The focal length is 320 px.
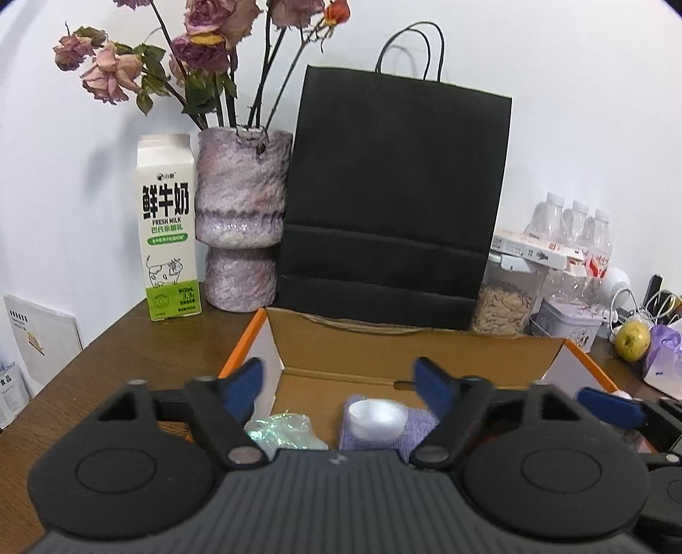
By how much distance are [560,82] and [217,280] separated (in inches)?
25.49

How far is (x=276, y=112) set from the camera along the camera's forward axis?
421 mm

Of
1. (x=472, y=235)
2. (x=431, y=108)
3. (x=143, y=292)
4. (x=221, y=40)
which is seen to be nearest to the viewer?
(x=221, y=40)

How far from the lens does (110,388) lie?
0.789 feet

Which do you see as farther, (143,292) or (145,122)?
(143,292)

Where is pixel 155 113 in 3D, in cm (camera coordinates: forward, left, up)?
(42.4, 31.8, 29.6)

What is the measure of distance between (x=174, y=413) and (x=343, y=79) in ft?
1.210

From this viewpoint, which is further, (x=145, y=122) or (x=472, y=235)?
(x=145, y=122)

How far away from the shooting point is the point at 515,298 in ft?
1.336

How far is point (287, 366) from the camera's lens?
307mm

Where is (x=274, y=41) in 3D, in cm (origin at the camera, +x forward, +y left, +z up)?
(30.9, 8.2, 30.5)

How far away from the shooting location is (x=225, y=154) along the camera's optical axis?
33.1 centimetres

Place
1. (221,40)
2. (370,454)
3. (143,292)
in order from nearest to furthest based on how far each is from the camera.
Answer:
(370,454) < (221,40) < (143,292)

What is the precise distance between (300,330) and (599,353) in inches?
19.38

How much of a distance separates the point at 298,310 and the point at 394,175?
20.8 centimetres

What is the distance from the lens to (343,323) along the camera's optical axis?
28.7 centimetres

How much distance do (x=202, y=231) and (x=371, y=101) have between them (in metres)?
0.256

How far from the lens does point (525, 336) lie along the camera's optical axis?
11.22 inches

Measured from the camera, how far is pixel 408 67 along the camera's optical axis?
39.0 centimetres

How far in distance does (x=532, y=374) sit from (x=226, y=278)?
0.396 meters

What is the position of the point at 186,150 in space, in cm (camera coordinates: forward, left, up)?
(33.4, 18.8, 16.4)

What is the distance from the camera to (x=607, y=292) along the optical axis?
43.6cm

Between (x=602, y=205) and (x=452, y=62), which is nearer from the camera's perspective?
(x=452, y=62)
